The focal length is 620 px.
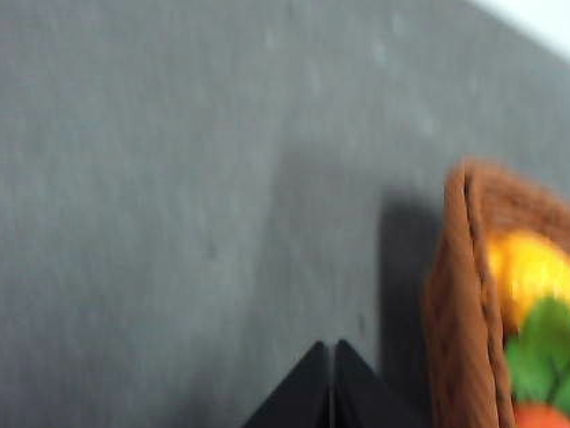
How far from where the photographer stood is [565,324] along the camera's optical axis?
0.227 meters

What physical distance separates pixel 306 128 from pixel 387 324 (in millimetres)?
130

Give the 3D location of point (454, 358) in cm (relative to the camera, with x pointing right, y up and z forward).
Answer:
(6.1, -5.3, 22.2)

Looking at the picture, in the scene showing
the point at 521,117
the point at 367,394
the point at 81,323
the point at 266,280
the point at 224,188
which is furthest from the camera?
the point at 521,117

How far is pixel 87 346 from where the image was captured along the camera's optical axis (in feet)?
0.705

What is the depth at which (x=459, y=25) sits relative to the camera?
2.014 feet

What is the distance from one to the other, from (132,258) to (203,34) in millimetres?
176

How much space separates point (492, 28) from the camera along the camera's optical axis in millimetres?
665

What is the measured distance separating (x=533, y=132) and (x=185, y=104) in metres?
0.337

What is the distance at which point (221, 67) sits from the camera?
1.179ft

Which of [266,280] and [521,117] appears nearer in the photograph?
[266,280]

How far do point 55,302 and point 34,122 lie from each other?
8.6cm

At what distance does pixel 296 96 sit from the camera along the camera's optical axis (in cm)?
37.8

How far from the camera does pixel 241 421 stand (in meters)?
0.222

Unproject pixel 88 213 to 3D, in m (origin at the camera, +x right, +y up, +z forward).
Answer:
(-0.076, 0.000, 0.250)

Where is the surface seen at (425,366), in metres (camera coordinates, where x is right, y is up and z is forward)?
(0.064, -0.070, 0.282)

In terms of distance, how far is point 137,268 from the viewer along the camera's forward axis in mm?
244

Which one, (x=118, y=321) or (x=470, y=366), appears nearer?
(x=470, y=366)

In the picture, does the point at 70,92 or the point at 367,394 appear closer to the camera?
the point at 367,394

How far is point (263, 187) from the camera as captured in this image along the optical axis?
31.0 cm

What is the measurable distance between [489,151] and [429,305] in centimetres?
21.4

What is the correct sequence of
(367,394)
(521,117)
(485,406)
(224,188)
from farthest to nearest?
(521,117)
(224,188)
(485,406)
(367,394)

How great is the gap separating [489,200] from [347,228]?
0.239 ft
